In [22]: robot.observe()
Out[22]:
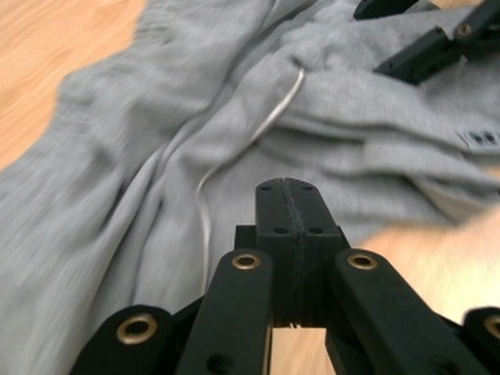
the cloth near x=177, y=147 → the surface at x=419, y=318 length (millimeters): 164
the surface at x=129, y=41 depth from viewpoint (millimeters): 268
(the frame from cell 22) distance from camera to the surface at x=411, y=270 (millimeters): 163
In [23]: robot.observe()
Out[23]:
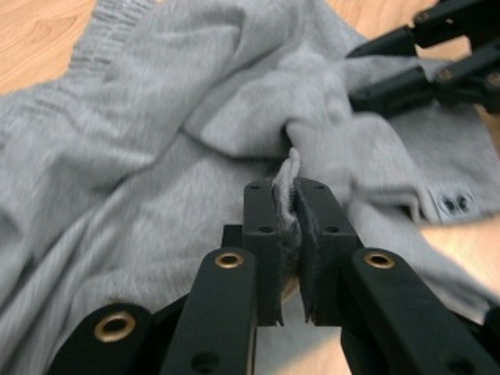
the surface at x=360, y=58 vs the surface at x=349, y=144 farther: surface at x=360, y=58
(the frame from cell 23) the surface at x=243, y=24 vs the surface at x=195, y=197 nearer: surface at x=195, y=197
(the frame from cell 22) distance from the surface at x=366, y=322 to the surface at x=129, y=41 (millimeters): 277
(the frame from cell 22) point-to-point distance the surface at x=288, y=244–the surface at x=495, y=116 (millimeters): 166
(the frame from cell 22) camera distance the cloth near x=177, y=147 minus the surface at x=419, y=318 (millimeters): 142
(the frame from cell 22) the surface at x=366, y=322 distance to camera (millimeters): 58
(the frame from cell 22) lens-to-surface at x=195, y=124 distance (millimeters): 208
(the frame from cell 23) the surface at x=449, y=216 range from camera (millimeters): 173
